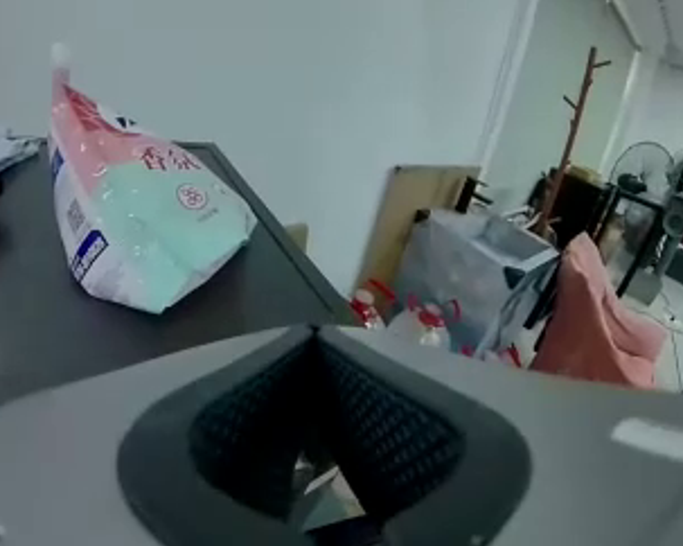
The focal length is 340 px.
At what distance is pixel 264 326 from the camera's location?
251mm

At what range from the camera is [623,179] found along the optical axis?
221.7cm

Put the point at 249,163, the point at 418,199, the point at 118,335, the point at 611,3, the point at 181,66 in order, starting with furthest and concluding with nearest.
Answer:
1. the point at 611,3
2. the point at 418,199
3. the point at 249,163
4. the point at 181,66
5. the point at 118,335

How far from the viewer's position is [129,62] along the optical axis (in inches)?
21.76

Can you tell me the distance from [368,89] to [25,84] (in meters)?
0.93

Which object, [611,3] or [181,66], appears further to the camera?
[611,3]

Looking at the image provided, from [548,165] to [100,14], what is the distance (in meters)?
3.12

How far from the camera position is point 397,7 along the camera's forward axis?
0.82 m

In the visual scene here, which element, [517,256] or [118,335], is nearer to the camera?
[118,335]

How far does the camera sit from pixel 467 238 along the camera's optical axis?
4.269 feet

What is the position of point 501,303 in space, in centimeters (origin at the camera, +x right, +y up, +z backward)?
(57.2, -12.8, -121.7)

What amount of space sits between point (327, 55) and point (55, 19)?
2.258 feet

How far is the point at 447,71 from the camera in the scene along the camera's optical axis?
3.593 feet

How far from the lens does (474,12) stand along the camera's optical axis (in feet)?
3.28

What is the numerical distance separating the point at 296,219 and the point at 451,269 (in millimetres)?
658

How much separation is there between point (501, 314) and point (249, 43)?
124.1cm

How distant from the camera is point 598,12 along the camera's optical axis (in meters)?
1.85

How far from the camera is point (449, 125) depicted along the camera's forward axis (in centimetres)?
128.0

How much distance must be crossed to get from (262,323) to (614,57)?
4078 mm

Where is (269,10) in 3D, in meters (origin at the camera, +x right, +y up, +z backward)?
(-0.170, 0.623, -0.639)

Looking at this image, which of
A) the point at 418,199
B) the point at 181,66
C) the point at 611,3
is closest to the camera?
the point at 181,66

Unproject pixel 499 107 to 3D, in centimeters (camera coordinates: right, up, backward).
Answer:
(75.3, 72.2, -137.6)

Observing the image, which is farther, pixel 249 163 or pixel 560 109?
pixel 560 109
